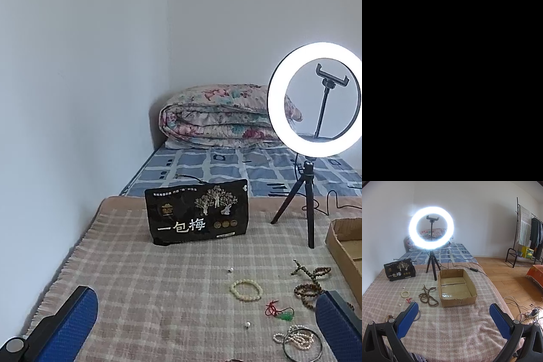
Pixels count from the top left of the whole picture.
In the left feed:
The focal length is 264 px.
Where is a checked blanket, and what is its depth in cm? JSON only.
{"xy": [161, 330], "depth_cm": 41.5}
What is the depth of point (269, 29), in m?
1.390
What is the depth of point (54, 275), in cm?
53.2
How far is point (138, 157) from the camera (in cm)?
113.7
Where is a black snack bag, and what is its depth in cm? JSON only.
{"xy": [196, 211], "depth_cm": 60.7}
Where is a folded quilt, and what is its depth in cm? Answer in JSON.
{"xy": [216, 117], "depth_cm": 128.7}
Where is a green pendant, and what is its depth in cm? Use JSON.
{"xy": [286, 315], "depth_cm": 42.7}
